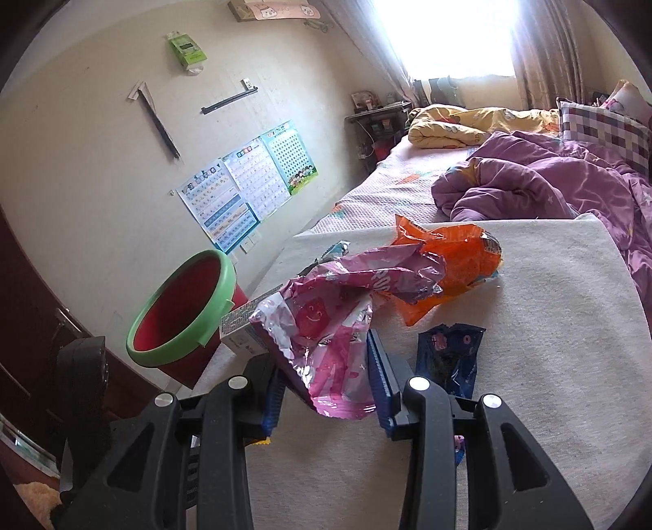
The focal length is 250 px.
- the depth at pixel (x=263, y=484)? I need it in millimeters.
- 161 mm
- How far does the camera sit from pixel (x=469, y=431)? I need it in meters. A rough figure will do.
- 0.06 m
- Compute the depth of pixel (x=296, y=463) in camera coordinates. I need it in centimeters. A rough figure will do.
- 17 cm
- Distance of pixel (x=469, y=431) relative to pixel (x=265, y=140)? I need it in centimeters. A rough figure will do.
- 204 cm
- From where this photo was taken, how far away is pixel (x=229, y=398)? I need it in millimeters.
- 67 mm
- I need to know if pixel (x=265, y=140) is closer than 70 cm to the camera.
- no
